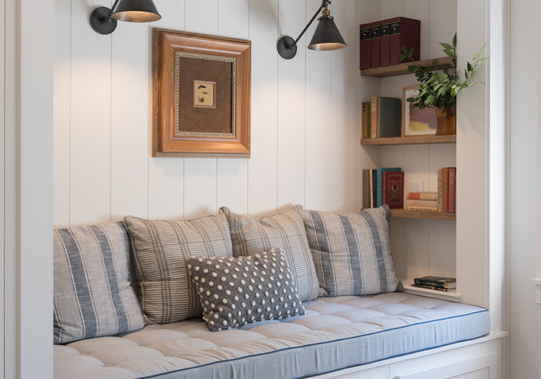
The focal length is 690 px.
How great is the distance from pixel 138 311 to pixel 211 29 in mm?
1412

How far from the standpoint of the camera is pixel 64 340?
262cm

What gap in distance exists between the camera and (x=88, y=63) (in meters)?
3.02

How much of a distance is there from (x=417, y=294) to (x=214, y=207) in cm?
119

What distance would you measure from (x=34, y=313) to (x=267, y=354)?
0.85 m

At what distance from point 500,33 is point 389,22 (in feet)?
2.14

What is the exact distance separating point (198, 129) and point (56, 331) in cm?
119

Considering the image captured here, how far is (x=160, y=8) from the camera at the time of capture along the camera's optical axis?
10.6 feet

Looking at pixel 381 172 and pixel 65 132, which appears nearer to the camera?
pixel 65 132

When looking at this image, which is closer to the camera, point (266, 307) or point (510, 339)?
point (266, 307)

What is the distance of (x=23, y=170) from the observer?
196 centimetres

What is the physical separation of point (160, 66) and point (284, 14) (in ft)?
2.74

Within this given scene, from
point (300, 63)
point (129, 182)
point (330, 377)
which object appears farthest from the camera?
point (300, 63)

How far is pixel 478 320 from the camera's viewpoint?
3263mm

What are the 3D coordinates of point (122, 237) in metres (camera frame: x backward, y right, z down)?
(-2.96, -0.63, 0.21)

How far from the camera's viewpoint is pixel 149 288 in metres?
2.98

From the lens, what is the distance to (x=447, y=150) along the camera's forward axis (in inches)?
148

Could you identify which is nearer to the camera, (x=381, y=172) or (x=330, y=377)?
(x=330, y=377)

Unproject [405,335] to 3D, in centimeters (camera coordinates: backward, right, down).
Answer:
(-292, 57, 62)

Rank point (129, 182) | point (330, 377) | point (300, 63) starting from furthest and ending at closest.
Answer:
point (300, 63), point (129, 182), point (330, 377)

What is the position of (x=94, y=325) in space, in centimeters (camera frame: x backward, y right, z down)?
(-269, -68, 52)

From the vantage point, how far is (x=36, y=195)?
1.99 metres

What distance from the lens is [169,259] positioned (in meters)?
3.00
